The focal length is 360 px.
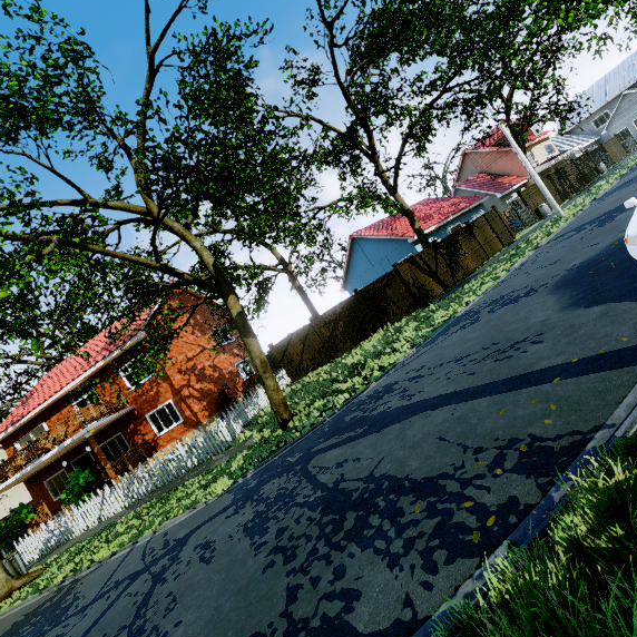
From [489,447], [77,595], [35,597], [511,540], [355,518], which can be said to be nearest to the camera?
[511,540]

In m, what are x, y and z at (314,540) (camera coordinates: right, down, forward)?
(-0.04, 2.62, 4.32)

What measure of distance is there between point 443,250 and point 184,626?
18.9 metres

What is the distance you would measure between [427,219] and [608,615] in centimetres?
2781

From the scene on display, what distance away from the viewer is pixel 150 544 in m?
8.40

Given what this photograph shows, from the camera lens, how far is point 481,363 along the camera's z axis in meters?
6.31

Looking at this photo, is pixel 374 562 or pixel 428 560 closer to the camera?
pixel 428 560

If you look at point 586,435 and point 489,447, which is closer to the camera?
point 586,435

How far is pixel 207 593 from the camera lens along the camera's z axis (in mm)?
4724

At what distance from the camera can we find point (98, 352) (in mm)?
21650

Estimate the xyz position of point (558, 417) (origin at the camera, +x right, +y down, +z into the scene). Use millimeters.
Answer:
(2501, 1020, 3662)

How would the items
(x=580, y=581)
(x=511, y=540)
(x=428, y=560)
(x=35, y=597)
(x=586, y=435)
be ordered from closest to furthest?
(x=580, y=581) < (x=511, y=540) < (x=428, y=560) < (x=586, y=435) < (x=35, y=597)

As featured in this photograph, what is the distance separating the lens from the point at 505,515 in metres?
2.96

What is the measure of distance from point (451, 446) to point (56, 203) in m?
13.9

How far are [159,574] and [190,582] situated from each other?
1498 mm

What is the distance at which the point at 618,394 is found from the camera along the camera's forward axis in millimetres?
3436

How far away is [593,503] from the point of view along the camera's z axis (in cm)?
233

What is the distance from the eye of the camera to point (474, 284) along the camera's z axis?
14804mm

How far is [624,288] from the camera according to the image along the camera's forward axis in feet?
18.3

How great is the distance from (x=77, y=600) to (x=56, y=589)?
309 centimetres

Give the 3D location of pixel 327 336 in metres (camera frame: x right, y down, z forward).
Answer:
(0.54, 0.96, 19.19)

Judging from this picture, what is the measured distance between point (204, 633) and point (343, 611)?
6.33 ft

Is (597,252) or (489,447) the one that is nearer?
(489,447)
